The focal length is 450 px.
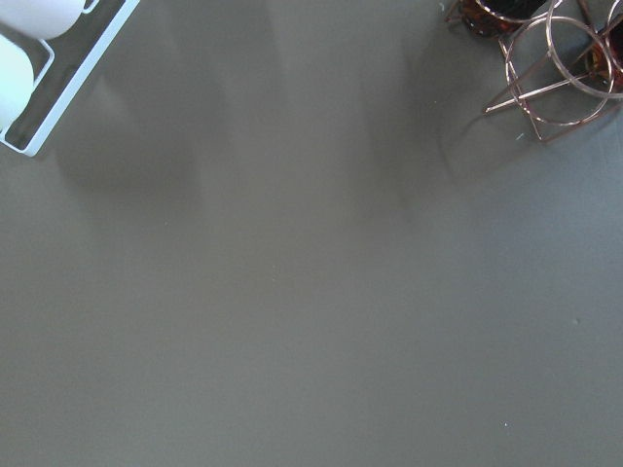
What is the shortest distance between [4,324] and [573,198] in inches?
19.90

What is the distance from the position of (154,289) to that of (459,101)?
1.036ft

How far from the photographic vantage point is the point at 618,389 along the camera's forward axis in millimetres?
395

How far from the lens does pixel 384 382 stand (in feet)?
1.27

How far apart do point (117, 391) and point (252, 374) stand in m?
0.11

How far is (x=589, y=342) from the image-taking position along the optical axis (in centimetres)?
39.7

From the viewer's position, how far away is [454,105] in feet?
1.33

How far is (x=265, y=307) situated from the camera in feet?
1.27

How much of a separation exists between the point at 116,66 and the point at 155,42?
0.04 meters

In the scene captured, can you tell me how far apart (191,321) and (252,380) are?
0.237ft

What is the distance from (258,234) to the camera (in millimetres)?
392

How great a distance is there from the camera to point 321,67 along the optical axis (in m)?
0.40

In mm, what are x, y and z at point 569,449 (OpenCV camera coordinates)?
(223, 184, 389)

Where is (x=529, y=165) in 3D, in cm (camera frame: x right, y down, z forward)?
(19.5, -6.3, 40.6)

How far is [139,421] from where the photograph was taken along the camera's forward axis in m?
0.38

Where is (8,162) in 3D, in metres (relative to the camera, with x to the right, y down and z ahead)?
(-0.261, -0.063, 0.388)

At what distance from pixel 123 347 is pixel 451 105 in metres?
0.35

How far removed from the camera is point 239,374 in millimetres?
383
